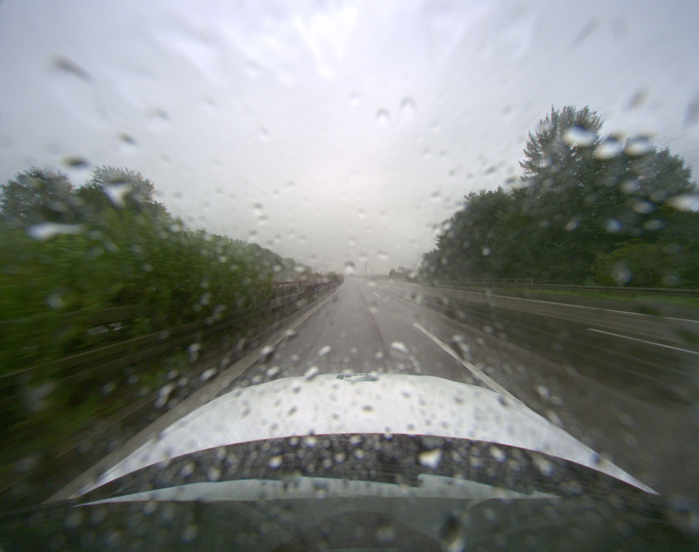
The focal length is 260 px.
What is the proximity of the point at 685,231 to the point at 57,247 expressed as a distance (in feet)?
123

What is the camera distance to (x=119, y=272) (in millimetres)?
3439

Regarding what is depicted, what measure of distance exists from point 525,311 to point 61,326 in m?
13.1

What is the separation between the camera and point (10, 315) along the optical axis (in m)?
2.46

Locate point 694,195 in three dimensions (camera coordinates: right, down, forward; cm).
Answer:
(3083, -709, 2369)

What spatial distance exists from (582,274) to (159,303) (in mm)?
32893

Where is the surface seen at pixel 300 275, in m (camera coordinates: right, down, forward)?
(-4.51, 0.12, 22.08)

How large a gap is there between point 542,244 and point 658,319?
20.3m

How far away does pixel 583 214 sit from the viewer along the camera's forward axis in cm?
2621

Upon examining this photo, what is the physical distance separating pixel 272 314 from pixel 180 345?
5115 millimetres

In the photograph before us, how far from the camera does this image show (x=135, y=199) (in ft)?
12.3

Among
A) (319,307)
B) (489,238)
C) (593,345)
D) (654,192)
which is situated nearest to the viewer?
(593,345)

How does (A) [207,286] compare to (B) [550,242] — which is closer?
(A) [207,286]

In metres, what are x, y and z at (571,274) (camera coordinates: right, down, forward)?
(21.03, -0.01, 25.29)

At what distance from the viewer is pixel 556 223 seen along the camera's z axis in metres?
26.3

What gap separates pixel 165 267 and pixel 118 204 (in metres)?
1.04

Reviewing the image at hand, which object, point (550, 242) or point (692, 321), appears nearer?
point (692, 321)

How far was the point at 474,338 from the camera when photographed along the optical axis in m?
6.18

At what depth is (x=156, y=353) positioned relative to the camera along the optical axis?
12.4 ft

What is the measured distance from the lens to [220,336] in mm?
6081

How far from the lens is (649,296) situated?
542 inches

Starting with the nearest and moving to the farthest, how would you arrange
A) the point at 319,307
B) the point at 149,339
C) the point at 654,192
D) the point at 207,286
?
the point at 149,339
the point at 207,286
the point at 319,307
the point at 654,192

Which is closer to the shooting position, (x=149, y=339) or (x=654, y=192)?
(x=149, y=339)
